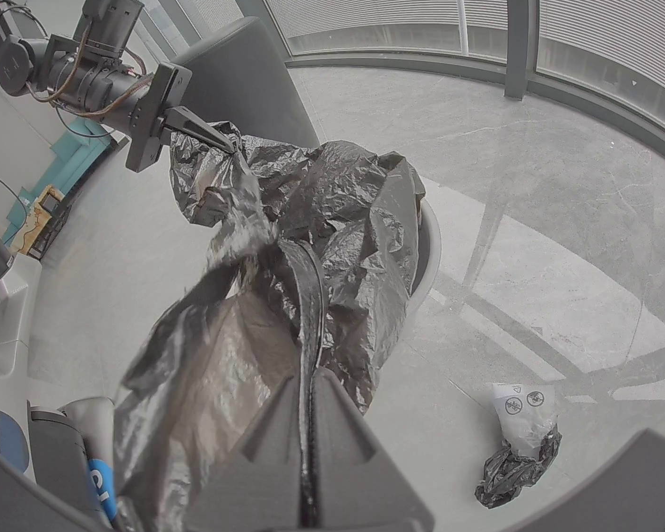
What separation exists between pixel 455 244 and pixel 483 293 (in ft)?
0.362

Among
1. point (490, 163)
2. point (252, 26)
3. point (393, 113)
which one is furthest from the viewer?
point (393, 113)

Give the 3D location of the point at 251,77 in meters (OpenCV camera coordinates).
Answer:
(-0.151, -0.364, 0.373)

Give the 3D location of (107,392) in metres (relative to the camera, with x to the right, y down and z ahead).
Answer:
(-0.729, 0.450, 0.567)

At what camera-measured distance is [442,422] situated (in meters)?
0.352

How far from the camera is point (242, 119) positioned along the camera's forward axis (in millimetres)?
419

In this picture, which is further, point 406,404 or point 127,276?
point 127,276

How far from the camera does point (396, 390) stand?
0.399 metres

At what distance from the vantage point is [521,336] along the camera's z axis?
36.7 cm

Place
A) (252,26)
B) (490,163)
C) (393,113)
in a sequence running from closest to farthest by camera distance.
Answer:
(252,26), (490,163), (393,113)

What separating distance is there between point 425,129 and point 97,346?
1364mm

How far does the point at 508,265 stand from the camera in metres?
0.418

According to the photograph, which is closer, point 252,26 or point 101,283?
point 252,26

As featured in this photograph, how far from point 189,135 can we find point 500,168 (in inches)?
23.88

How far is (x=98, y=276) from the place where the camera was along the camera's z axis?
2.904 feet

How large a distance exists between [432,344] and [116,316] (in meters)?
1.025

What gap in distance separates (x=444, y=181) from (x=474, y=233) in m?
0.143

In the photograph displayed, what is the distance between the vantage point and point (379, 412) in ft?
1.274

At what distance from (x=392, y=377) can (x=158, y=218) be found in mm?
1071

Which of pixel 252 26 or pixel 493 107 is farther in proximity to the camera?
pixel 493 107

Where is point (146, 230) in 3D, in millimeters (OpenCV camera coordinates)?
(-822, -142, 892)

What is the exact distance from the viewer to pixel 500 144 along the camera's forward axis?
0.500m

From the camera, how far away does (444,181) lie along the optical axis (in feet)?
1.699
